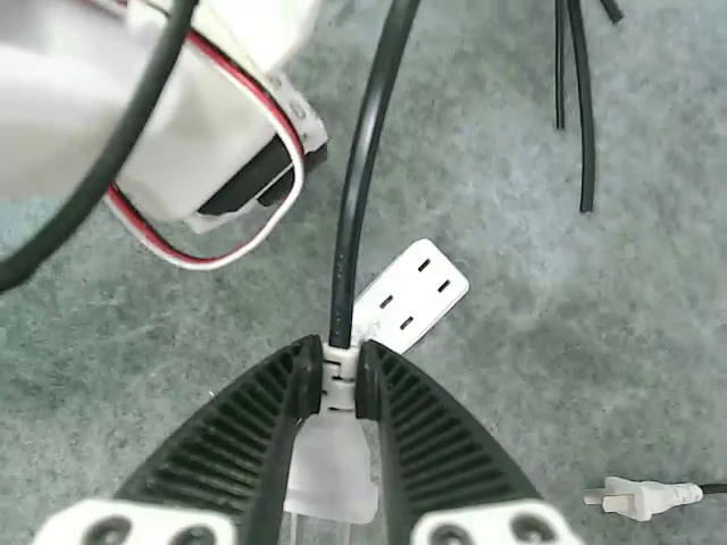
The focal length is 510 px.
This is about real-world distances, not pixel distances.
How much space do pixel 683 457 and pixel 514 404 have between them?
82 millimetres

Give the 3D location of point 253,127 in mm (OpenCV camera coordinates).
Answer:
(-25, -33, 123)

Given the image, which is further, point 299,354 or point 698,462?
point 698,462

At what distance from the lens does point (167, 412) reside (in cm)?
22.4

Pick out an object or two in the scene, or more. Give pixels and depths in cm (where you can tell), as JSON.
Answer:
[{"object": "white plug", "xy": [331, 454]}, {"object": "small two-prong plug", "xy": [636, 495], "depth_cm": 21.6}, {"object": "white outlet strip", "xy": [415, 295], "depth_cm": 21.5}]

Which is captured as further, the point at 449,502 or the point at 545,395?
the point at 545,395

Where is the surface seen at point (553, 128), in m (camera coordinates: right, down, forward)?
(0.090, -0.063, 0.237)

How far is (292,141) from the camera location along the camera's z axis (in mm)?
126

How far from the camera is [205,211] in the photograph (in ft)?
0.461

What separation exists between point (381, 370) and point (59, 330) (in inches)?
6.74

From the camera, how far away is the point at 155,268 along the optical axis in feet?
0.740

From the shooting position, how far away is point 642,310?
0.236 meters

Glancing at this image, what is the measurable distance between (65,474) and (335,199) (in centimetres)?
16.6

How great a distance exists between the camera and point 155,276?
226mm

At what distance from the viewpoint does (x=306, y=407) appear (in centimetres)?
11.2

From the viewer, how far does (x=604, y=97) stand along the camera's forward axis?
239 mm

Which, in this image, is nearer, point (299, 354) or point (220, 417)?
point (220, 417)

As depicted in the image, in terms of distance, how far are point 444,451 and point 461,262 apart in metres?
0.148
